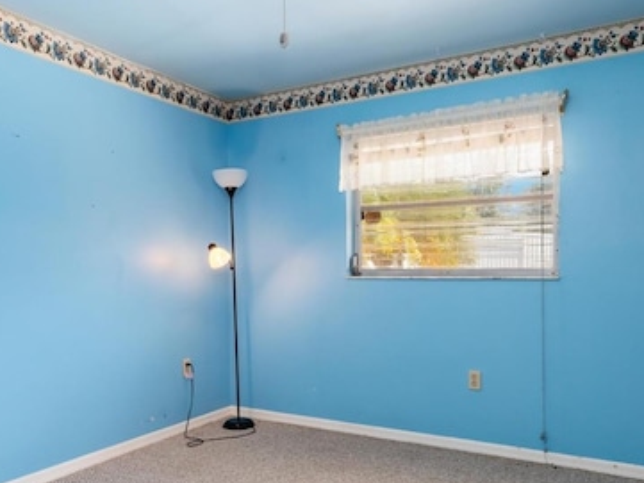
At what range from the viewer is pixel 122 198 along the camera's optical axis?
10.9 feet

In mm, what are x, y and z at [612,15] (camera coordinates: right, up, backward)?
(1423, 1101, -2850)

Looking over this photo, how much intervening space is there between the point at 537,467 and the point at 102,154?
2963 mm

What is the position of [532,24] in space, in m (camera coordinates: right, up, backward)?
(1.06, 1.09, -2.94)

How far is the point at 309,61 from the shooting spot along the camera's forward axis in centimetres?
344

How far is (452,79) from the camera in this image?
3.41 m

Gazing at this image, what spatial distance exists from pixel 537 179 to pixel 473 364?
3.65 ft

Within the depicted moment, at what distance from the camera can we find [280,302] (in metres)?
3.96

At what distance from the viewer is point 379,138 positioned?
363 centimetres

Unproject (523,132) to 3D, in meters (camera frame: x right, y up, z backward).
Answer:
(1.11, 0.59, -3.16)

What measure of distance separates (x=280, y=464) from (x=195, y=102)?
2.43 meters

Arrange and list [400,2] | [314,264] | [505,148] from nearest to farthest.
[400,2] < [505,148] < [314,264]

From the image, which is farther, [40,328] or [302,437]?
[302,437]

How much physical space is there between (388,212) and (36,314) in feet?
7.00

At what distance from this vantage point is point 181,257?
12.3 ft

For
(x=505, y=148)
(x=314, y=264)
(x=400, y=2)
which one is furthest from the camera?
(x=314, y=264)

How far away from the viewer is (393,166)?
11.7ft

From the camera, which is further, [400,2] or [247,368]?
[247,368]

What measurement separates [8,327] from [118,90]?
1493 mm

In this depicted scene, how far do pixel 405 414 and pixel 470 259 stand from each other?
1.04 metres

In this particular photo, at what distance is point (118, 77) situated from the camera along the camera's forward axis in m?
3.34

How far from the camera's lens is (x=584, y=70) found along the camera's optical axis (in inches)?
120

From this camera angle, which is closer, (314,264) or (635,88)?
(635,88)
